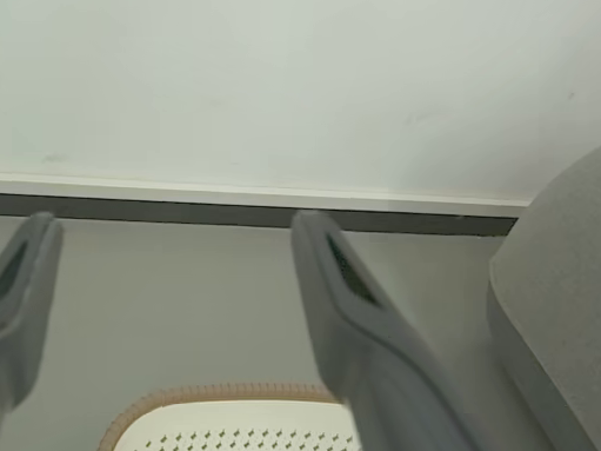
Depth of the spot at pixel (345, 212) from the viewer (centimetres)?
91.6 cm

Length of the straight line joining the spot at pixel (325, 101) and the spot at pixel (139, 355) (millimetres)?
406 mm

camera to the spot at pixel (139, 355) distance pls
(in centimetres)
65.5 cm

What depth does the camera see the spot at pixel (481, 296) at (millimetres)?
919 mm

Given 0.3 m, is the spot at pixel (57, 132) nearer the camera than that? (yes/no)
No

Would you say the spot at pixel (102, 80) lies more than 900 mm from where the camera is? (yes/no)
No

